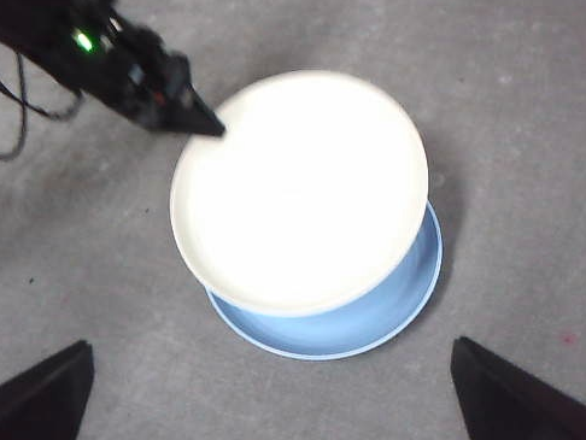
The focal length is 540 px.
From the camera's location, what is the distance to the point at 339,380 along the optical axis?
41.5 cm

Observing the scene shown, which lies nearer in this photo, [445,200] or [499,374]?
[499,374]

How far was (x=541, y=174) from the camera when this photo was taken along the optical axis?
1.610 feet

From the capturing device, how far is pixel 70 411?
0.108 m

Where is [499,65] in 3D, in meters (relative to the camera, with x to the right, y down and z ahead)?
(0.210, -0.157, 0.565)

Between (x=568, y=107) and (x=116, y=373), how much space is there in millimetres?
473

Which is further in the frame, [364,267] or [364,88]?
[364,88]

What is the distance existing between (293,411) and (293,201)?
15.9 centimetres

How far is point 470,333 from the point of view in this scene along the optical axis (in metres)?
0.423

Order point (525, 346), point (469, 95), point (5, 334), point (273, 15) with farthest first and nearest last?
point (273, 15), point (469, 95), point (5, 334), point (525, 346)

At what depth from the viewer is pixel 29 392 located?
0.309 ft

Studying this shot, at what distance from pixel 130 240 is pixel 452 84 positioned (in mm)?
354

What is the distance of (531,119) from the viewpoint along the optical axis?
1.721ft

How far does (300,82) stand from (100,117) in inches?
10.52

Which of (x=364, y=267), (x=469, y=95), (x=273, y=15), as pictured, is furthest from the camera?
(x=273, y=15)

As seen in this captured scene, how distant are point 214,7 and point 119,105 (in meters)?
0.337

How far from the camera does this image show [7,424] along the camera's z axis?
0.087 m

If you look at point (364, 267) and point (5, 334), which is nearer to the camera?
point (364, 267)

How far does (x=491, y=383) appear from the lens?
10.3 centimetres

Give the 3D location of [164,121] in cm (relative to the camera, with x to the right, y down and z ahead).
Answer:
(-9.8, -7.5, 41.1)

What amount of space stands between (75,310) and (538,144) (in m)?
0.443

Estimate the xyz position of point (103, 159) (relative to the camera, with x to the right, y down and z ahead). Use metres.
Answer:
(-0.197, -0.063, 0.558)

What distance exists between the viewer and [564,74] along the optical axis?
54.9cm
